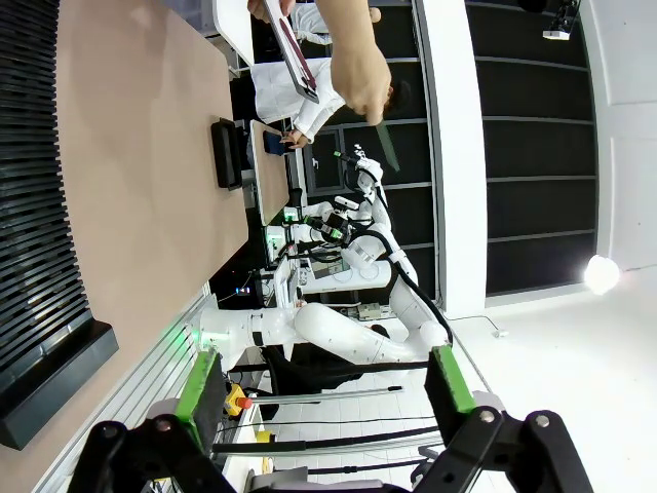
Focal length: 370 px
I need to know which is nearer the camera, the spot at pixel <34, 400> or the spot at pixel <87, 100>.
the spot at pixel <34, 400>
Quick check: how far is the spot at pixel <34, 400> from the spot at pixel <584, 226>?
660.1 cm
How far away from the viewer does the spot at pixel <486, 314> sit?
519.1 cm
